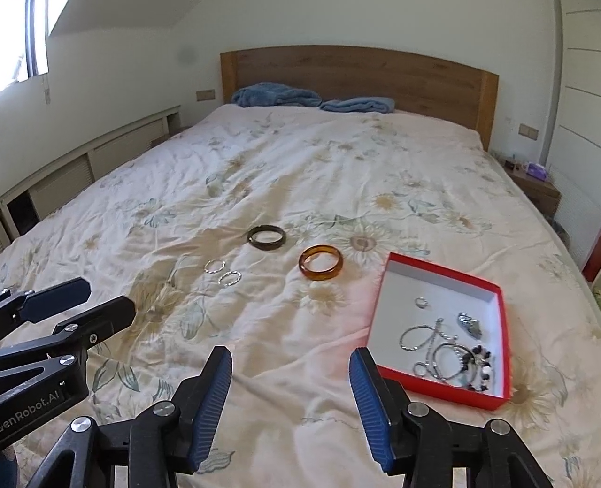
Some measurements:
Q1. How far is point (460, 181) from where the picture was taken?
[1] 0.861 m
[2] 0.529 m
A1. 1

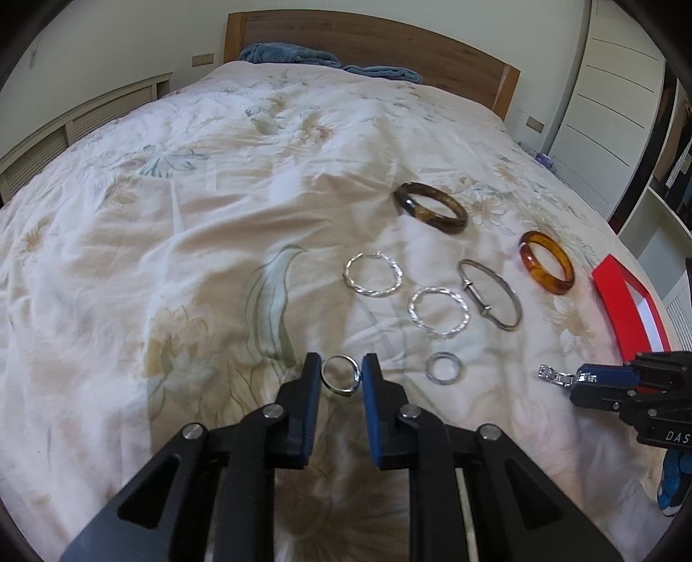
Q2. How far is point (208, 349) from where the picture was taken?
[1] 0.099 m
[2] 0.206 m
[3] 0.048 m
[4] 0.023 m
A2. 1

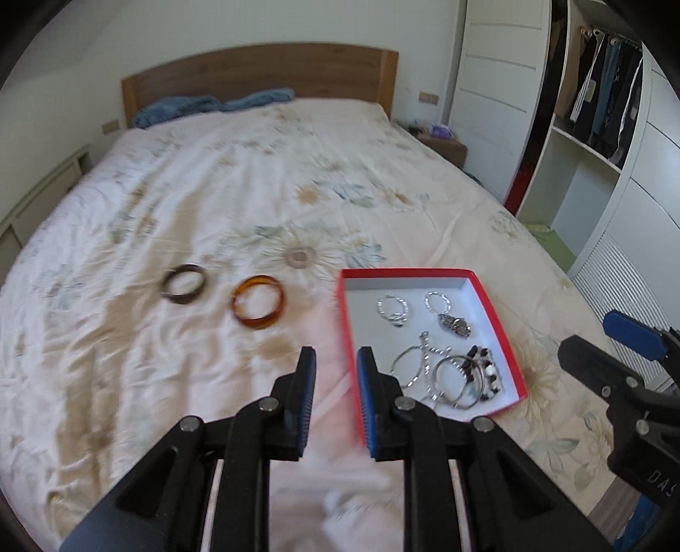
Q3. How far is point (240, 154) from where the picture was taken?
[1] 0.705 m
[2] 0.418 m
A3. 1

